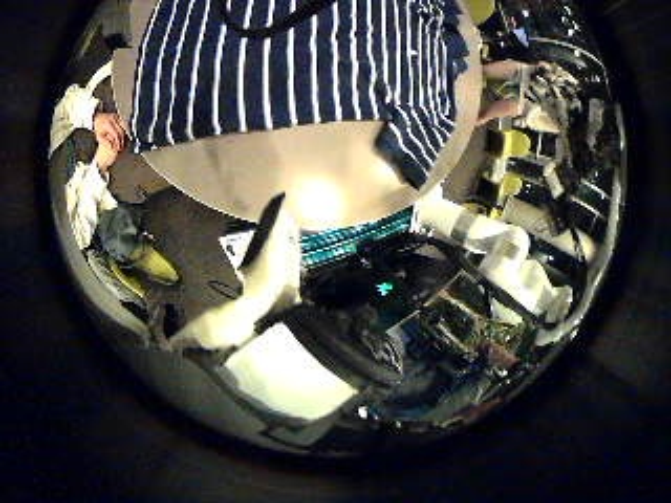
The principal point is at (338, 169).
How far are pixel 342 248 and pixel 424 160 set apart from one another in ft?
0.87

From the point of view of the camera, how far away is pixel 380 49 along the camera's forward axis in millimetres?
196

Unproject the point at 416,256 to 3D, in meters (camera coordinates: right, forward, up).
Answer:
(0.239, 0.415, -0.266)

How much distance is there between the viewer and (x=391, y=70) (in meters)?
0.21

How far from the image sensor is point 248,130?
15.6cm

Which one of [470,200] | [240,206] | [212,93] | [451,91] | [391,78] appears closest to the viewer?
[212,93]

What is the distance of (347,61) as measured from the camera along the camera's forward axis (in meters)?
0.18

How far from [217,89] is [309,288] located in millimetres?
414

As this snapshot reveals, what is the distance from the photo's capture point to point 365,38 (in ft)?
0.60

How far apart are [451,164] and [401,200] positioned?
0.19 metres

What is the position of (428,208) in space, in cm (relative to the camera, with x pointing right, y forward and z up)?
(25.5, 40.2, -10.9)

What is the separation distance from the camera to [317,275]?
1.102 feet

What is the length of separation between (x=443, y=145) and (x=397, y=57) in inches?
7.82

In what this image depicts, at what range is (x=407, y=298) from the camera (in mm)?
228

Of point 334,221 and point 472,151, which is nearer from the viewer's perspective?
point 334,221

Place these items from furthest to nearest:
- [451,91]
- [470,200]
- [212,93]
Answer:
1. [470,200]
2. [451,91]
3. [212,93]

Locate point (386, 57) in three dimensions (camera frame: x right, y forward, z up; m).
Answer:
(0.074, 0.203, 0.170)

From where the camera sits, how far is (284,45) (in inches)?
5.68

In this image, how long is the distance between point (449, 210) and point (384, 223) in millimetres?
179

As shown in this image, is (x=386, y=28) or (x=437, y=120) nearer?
(x=386, y=28)

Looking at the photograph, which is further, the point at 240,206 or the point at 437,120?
the point at 437,120

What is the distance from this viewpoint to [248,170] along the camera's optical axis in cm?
17.1

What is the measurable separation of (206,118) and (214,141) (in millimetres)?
28
